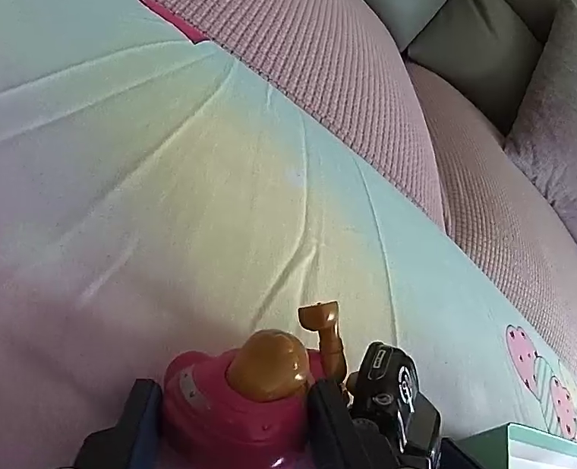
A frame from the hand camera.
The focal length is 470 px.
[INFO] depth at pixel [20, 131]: 5 in
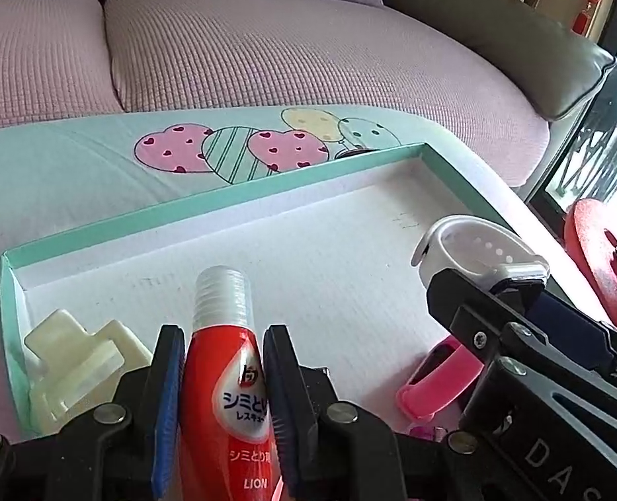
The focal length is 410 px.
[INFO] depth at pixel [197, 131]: 11 in
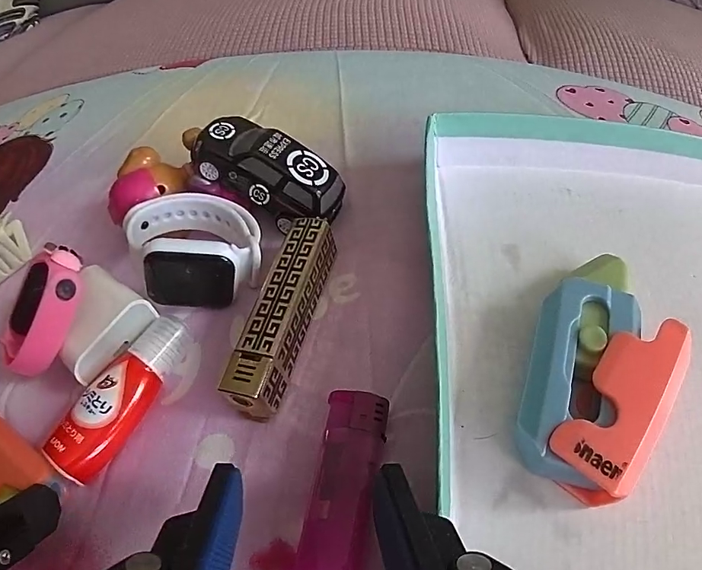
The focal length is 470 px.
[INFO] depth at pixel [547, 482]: 5 in
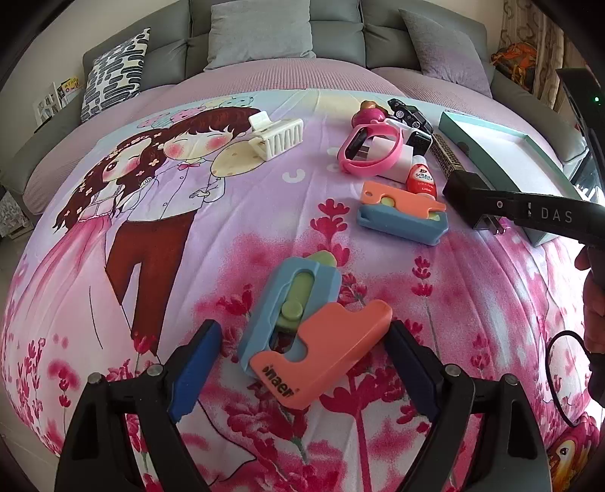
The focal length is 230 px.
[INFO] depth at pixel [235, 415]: 4 in
